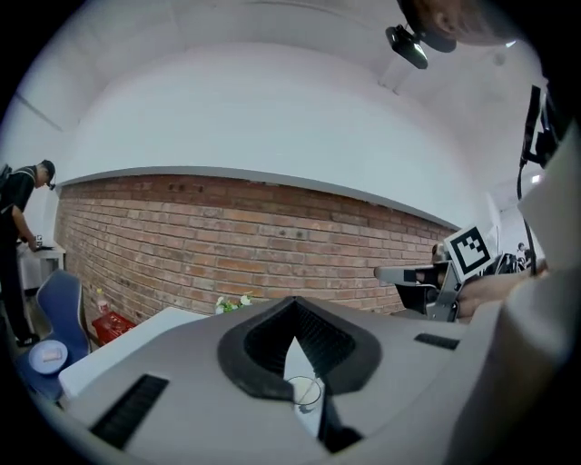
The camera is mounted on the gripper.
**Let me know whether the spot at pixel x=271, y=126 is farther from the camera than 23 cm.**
yes

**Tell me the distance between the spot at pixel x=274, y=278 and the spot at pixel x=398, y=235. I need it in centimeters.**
I get 81.0 cm.

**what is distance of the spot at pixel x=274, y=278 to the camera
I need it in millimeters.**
Approximately 620 mm.

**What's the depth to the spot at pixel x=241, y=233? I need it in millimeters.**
The camera is 620 mm from the spot at pixel x=241, y=233.

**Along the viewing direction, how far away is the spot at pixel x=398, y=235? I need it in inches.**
Its depth is about 29.9 in.

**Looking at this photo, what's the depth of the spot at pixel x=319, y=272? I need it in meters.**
Its depth is about 0.654 m.

